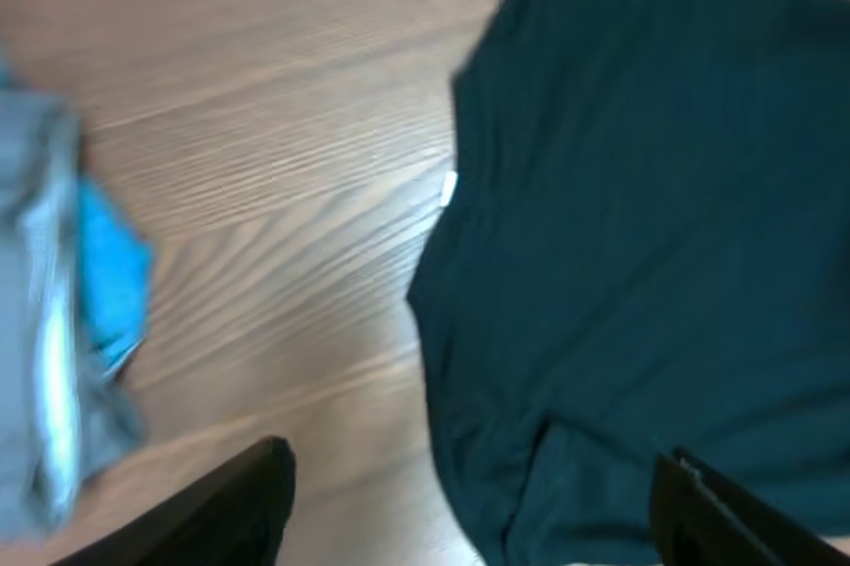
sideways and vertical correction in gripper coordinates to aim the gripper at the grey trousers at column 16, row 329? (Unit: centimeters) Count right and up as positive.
(-24.0, -6.6)

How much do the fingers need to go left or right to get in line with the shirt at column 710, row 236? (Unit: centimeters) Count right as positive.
18.8

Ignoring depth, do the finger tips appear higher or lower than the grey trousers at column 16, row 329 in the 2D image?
lower

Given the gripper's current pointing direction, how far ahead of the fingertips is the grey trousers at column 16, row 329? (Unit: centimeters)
15.6

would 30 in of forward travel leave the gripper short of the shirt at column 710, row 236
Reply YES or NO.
NO

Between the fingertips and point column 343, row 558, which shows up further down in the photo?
point column 343, row 558

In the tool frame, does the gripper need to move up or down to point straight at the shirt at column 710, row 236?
down

